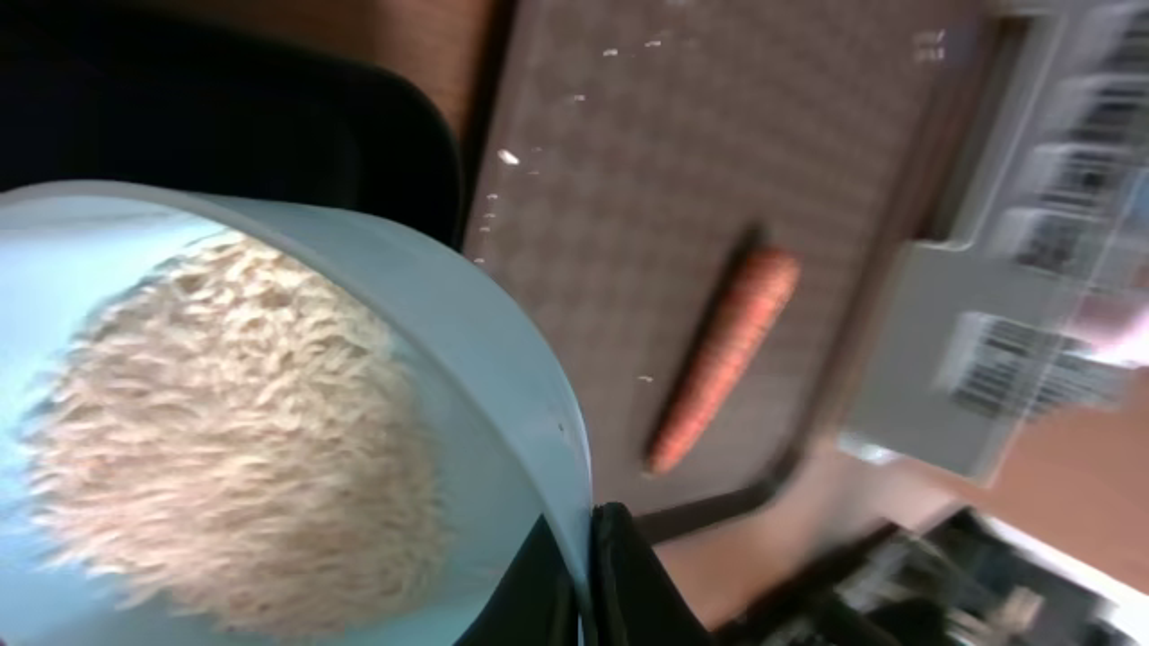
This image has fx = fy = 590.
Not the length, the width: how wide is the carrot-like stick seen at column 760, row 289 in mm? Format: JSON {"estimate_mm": 23}
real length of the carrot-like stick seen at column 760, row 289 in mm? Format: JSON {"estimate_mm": 130}
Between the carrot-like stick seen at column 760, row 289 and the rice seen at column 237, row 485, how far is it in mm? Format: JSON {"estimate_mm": 224}
